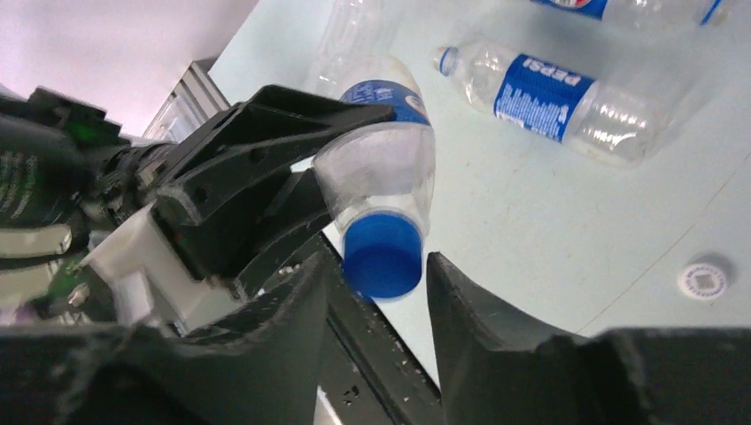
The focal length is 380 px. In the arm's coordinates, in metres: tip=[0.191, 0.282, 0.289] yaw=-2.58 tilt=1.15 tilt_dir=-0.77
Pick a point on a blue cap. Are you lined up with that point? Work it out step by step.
Blue cap: at (382, 265)
Where the gripper would land if lowered vertically: (376, 258)
Error right in the image ~ 0.011 m
Error up in the image ~ -0.003 m
Image right, in the arm's axes = (cos(yaw), sin(yaw)) = (cos(-2.58), sin(-2.58)) = (-0.846, -0.533)
Image up, in the arm's axes = (-sin(yaw), cos(yaw)) = (0.533, -0.846)
Move = error right * image right + error up * image up = 0.011 * (-0.846, -0.533) + (-0.003) * (0.533, -0.846) = (-0.011, -0.003) m
New position = tip + move = (0.191, 0.282) + (-0.011, -0.003) = (0.180, 0.279) m
Distance to move = sqrt((-0.011)**2 + (-0.003)**2) = 0.011 m
Lined up (within 0.02 m)? 0.011 < 0.02, so yes
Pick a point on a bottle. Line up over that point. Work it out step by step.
Bottle: at (564, 105)
Where the gripper would land if lowered vertically: (376, 258)
Error right in the image ~ 0.071 m
Error up in the image ~ 0.148 m
Image right, in the arm's axes = (cos(yaw), sin(yaw)) = (cos(-2.58), sin(-2.58)) = (-0.846, -0.533)
Image up, in the arm's axes = (-sin(yaw), cos(yaw)) = (0.533, -0.846)
Move = error right * image right + error up * image up = 0.071 * (-0.846, -0.533) + 0.148 * (0.533, -0.846) = (0.019, -0.163) m
New position = tip + move = (0.191, 0.282) + (0.019, -0.163) = (0.210, 0.119) m
Distance to move = sqrt(0.019**2 + (-0.163)**2) = 0.164 m
Lined up to begin with (within 0.02 m)? 0.164 >= 0.02, so no
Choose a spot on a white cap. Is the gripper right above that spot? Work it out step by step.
White cap: at (702, 279)
Where the gripper would land if lowered vertically: (376, 258)
Error right in the image ~ 0.157 m
Error up in the image ~ -0.004 m
Image right, in the arm's axes = (cos(yaw), sin(yaw)) = (cos(-2.58), sin(-2.58)) = (-0.846, -0.533)
Image up, in the arm's axes = (-sin(yaw), cos(yaw)) = (0.533, -0.846)
Move = error right * image right + error up * image up = 0.157 * (-0.846, -0.533) + (-0.004) * (0.533, -0.846) = (-0.135, -0.080) m
New position = tip + move = (0.191, 0.282) + (-0.135, -0.080) = (0.056, 0.202) m
Distance to move = sqrt((-0.135)**2 + (-0.080)**2) = 0.157 m
Lined up (within 0.02 m)? 0.157 >= 0.02, so no
